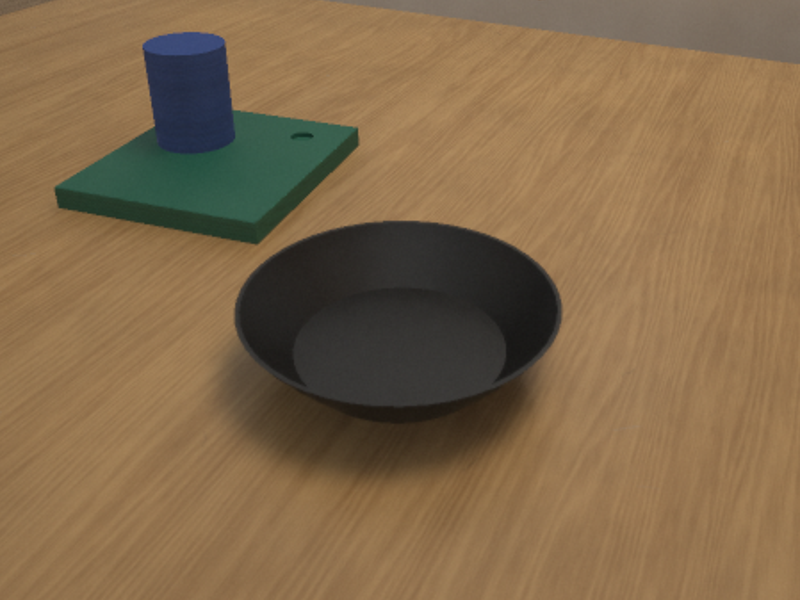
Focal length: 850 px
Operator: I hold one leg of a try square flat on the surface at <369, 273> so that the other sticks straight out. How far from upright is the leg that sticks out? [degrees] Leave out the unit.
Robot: 49
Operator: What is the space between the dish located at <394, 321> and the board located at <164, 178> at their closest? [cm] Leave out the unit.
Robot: 5.8
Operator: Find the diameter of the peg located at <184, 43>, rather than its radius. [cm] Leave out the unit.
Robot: 4.8
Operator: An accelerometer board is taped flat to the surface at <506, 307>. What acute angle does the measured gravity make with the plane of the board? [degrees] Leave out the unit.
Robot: 41
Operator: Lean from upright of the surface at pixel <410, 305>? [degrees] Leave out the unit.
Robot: 90
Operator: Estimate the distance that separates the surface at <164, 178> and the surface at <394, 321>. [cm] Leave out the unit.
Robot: 18.8
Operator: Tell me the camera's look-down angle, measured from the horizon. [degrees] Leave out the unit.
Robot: 34
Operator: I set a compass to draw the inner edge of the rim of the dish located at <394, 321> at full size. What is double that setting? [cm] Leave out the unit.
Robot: 13.2
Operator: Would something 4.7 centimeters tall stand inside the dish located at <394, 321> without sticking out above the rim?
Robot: No
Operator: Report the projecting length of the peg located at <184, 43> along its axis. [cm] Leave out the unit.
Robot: 6.2
